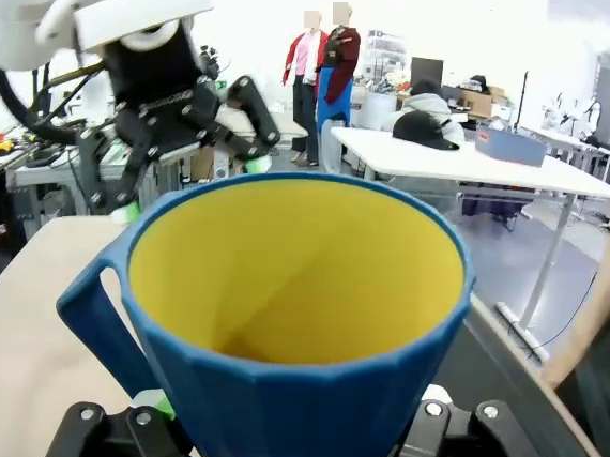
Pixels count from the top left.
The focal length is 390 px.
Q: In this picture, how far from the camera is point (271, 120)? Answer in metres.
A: 0.288 m
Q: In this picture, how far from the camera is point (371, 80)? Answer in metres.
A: 4.292 m
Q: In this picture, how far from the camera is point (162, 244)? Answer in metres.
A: 0.090 m
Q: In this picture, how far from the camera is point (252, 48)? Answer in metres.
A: 3.900 m
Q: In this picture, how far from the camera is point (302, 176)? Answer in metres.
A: 0.111 m
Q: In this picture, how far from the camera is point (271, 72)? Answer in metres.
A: 4.046 m
